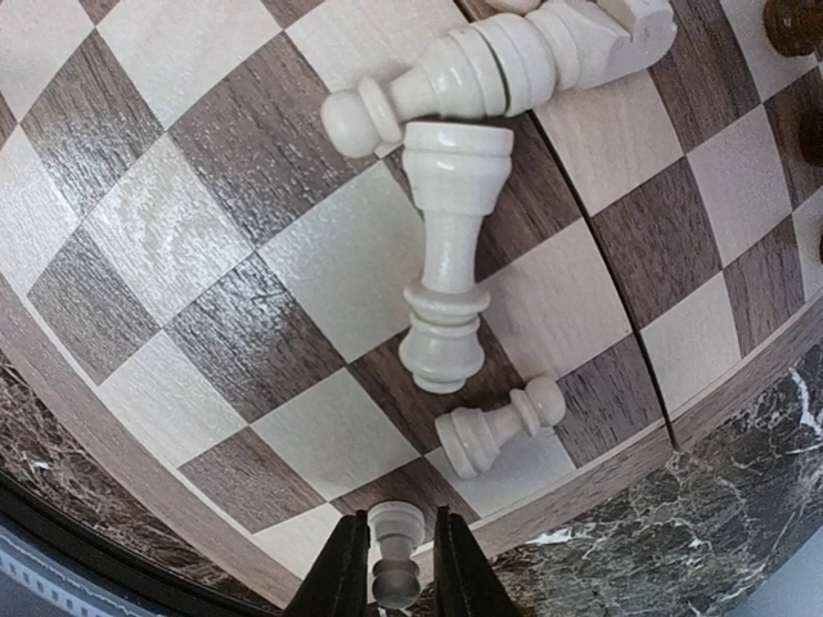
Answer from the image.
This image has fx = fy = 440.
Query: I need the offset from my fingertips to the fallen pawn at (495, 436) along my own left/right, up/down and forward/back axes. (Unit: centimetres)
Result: 2.0 to the right / 2.3 up / 0.8 forward
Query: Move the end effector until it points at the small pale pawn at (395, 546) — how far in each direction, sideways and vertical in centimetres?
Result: 0.1 to the left / 0.8 down
